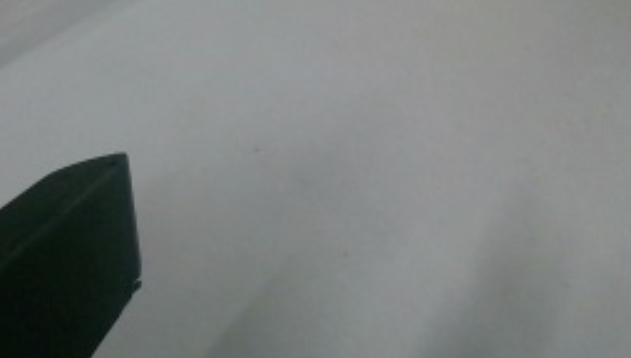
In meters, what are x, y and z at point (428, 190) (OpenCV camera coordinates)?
(0.032, 0.003, 0.153)

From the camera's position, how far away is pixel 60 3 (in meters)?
0.185

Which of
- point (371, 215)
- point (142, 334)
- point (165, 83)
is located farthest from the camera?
point (165, 83)

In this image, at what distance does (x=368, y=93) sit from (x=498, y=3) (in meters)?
0.075

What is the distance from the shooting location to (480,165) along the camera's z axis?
0.522ft

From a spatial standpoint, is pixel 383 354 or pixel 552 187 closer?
pixel 383 354

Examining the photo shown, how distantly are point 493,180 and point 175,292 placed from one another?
0.093 m

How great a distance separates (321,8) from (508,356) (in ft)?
0.429

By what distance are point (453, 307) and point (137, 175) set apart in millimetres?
90

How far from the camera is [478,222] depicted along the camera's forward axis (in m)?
0.148

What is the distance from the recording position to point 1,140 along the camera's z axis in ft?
0.501

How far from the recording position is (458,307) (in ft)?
0.441

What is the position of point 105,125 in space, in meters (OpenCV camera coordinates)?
(-0.060, -0.016, 0.158)

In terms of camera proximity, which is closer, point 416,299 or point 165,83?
point 416,299

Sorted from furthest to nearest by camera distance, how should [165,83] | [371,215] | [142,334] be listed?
[165,83]
[371,215]
[142,334]

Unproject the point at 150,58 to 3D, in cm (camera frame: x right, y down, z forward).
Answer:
(-5.3, -3.9, 17.4)

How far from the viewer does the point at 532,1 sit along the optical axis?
0.207 m

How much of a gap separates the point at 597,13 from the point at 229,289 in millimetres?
177

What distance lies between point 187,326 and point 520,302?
0.266ft

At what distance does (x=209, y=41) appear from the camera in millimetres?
180

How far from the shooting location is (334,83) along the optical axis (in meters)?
0.174

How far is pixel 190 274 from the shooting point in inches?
5.31
